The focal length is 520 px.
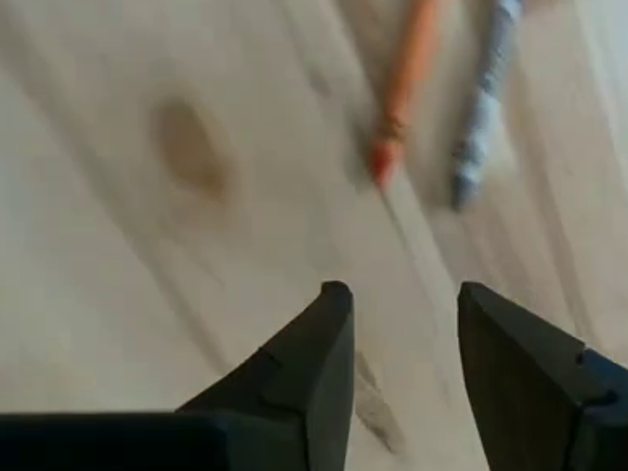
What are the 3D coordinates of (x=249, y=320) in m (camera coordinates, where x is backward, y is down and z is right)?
(-0.192, 0.030, -0.022)

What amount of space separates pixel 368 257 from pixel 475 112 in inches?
2.66

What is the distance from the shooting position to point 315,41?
0.566ft

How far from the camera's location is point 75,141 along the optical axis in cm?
16.7

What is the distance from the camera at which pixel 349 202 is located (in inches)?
7.42

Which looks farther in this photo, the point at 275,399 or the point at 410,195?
the point at 410,195

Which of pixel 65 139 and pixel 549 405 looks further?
pixel 65 139

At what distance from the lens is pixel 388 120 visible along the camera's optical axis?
7.23 inches

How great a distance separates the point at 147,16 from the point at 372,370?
5.83 inches

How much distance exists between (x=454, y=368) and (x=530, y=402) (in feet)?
0.50

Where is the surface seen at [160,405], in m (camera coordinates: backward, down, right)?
(-0.193, 0.060, -0.054)

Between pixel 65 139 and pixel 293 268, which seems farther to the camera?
pixel 293 268

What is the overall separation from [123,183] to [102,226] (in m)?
0.02

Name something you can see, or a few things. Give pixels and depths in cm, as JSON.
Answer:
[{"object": "grey crayon", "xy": [485, 78], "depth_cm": 18.6}, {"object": "orange crayon", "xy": [412, 60], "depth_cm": 17.8}]

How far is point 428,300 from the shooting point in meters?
0.20

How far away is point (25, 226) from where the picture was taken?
0.17m

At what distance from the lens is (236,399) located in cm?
6.1

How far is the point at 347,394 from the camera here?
0.09 metres
